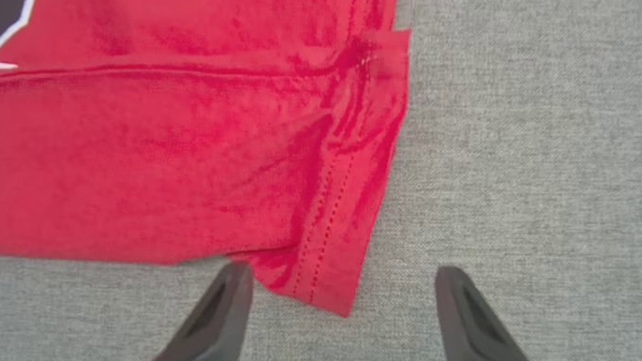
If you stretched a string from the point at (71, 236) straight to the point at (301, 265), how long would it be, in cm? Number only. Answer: 8
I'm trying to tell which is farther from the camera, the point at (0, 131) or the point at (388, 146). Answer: point at (0, 131)
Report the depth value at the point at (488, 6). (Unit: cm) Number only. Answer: 17
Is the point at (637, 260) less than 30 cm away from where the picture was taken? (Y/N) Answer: Y
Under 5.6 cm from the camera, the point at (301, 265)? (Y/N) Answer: N
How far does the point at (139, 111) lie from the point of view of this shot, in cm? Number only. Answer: 16
